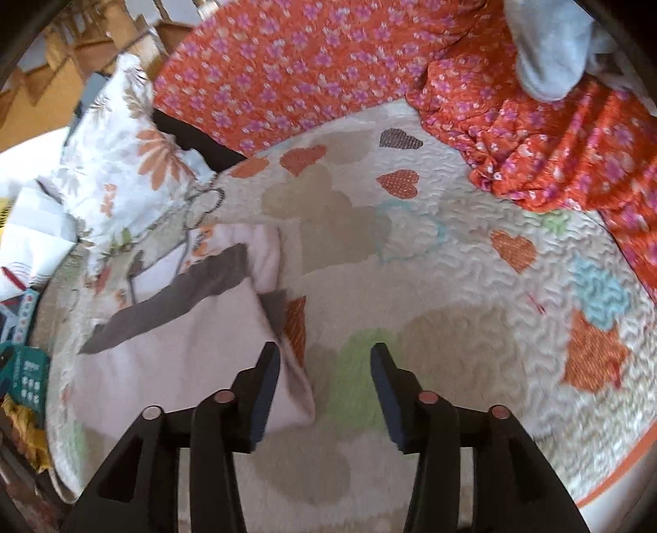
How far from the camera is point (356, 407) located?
18.7 centimetres

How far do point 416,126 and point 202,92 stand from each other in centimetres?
42.8

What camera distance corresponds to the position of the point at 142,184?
1.279 feet

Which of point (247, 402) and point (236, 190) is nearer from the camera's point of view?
point (247, 402)

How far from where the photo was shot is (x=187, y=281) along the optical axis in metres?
0.308

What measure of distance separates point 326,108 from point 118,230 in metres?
0.539

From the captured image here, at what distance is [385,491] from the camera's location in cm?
14.0

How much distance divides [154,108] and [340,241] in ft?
1.655

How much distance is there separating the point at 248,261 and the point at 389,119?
378mm

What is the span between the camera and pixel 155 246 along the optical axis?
1.358 feet

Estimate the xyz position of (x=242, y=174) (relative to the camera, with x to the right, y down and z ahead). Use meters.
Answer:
(-0.158, -0.205, 0.433)

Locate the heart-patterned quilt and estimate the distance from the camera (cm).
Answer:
[472,287], 21.4 cm

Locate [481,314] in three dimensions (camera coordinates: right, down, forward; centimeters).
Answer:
(14.2, 3.0, 19.7)

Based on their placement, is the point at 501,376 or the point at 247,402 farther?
the point at 501,376

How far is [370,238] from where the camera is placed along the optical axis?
0.917 feet

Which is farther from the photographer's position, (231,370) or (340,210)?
(340,210)

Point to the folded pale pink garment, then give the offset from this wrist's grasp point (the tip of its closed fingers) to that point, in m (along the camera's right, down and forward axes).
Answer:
(185, 353), offset (-0.163, 0.047, 0.124)

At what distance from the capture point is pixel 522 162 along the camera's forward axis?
235 mm

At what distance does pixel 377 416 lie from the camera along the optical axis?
7.01 inches
